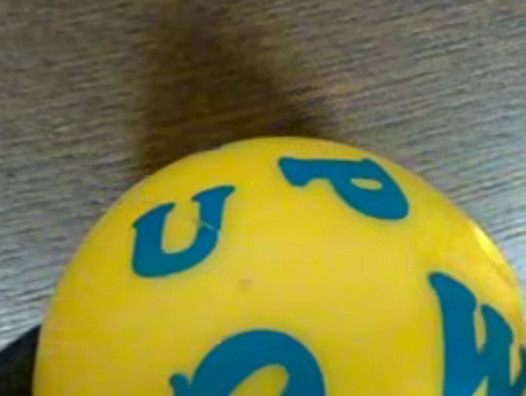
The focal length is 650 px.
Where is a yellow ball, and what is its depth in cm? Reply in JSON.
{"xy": [282, 338], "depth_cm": 6.2}
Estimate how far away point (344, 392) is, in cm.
6.1
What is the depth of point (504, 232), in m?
0.126
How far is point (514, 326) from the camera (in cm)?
7.3
